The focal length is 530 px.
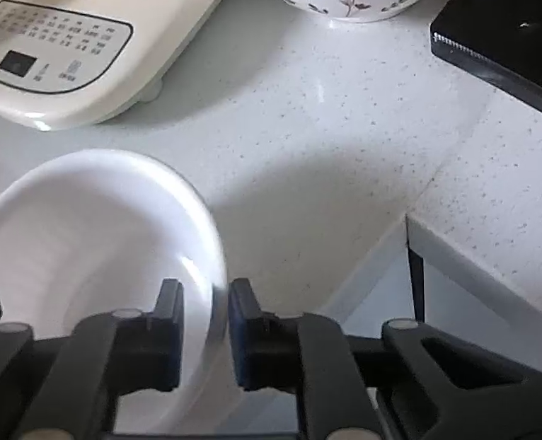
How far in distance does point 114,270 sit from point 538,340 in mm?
163

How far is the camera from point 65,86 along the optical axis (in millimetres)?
229

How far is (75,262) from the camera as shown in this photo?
19.0cm

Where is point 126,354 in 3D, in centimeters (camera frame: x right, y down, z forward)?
(-2.7, 2.6, 9.4)

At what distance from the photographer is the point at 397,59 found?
8.70 inches

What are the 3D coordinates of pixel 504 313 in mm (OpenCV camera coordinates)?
(90, 37, 185)

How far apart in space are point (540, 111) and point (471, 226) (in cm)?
5.9

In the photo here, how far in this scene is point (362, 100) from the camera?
0.22 metres

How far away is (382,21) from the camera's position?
0.754 ft

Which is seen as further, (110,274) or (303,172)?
(303,172)

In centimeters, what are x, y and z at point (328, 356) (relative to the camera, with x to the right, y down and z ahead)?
(1.0, 2.3, 8.5)

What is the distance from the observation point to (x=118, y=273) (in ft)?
0.62

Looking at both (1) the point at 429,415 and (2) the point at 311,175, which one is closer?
(1) the point at 429,415

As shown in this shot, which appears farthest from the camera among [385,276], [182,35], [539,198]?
[182,35]

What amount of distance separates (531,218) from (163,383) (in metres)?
0.15

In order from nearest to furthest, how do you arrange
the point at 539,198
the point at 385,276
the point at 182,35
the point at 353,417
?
1. the point at 353,417
2. the point at 539,198
3. the point at 385,276
4. the point at 182,35

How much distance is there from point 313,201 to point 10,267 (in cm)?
12.1

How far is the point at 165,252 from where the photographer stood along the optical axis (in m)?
0.18

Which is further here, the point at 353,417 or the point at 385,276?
the point at 385,276

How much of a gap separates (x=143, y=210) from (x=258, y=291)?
0.181ft

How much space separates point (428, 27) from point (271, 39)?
7.7cm

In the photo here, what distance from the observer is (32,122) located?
0.772 ft

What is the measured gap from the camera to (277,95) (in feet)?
0.76
